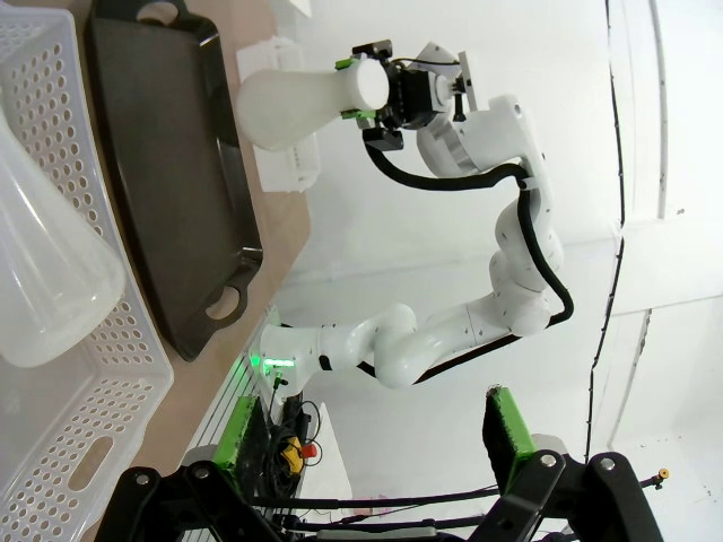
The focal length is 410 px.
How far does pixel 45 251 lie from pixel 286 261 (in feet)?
2.171

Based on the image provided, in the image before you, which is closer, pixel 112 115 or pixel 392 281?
pixel 112 115

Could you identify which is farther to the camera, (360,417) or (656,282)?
(360,417)

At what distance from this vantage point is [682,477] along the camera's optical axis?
1840mm

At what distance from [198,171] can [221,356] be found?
0.250m

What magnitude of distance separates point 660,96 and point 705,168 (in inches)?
16.80

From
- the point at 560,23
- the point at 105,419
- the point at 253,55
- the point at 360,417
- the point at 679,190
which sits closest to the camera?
the point at 105,419

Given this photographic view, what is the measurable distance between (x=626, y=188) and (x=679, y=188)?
0.307m

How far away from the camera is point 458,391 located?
6.702 ft

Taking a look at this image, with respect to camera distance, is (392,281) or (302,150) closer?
(302,150)

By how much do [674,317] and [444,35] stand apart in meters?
1.804

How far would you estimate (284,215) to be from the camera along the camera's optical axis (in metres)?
0.855

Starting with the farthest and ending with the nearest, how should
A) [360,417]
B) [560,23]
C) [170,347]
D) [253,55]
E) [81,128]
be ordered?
[360,417], [560,23], [253,55], [170,347], [81,128]

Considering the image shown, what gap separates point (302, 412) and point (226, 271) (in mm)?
791

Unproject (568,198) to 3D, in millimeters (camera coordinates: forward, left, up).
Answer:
(1551, -872, 328)

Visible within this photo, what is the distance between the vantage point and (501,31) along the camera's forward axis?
1.308 m

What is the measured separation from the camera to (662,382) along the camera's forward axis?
1.910 meters

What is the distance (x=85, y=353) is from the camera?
0.282m

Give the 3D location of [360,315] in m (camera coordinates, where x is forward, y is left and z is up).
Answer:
(1.917, 0.001, -0.185)

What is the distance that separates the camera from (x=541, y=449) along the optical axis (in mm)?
94

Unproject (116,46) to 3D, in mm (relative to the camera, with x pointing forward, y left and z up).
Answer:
(319, 250, 235)

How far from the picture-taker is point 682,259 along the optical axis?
1570mm

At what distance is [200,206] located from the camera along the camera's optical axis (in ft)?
1.649
